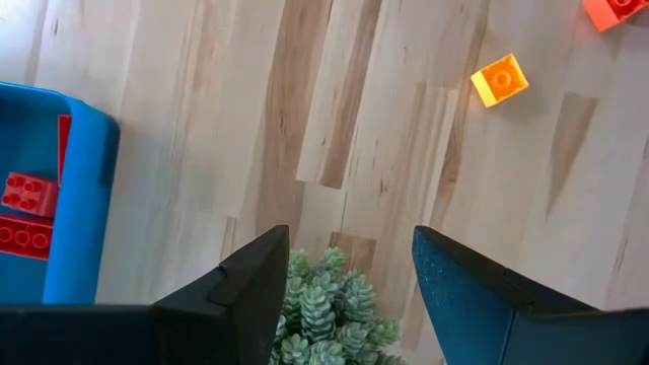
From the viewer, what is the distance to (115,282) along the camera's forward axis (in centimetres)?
32.1

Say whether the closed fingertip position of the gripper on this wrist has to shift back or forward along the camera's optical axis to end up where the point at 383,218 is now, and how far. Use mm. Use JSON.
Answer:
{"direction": "forward", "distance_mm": 203}

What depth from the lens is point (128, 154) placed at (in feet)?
1.034

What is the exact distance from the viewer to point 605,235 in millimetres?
308

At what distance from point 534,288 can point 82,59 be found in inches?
15.63

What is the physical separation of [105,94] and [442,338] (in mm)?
357

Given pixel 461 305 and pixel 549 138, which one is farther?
pixel 549 138

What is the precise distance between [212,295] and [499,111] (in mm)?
317

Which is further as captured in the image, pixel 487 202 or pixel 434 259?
pixel 487 202

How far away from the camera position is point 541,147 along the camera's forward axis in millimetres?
305

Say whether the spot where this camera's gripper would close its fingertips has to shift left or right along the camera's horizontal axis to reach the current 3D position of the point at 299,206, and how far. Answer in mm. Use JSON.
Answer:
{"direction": "left", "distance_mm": 36}

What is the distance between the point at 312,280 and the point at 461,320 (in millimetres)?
160

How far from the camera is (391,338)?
0.235m

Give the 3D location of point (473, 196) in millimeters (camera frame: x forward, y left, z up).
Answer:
(309, -138, -10)

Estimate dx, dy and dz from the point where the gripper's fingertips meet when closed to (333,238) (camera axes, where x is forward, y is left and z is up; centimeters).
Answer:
(20.4, 0.4, -3.2)

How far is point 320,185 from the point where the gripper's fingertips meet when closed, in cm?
20.4

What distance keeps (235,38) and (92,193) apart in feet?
0.624

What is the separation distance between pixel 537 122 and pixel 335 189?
20.0cm

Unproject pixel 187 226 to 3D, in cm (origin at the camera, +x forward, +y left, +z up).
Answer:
(31.7, 13.5, -4.0)

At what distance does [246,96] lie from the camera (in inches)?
12.21

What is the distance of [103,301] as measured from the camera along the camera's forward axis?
1.058 ft

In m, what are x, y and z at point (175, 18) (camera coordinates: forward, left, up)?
(0.309, 0.143, 0.158)

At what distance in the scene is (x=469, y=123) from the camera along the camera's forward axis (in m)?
0.306

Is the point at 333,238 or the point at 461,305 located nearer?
the point at 461,305

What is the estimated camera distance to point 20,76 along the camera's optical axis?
0.315 m
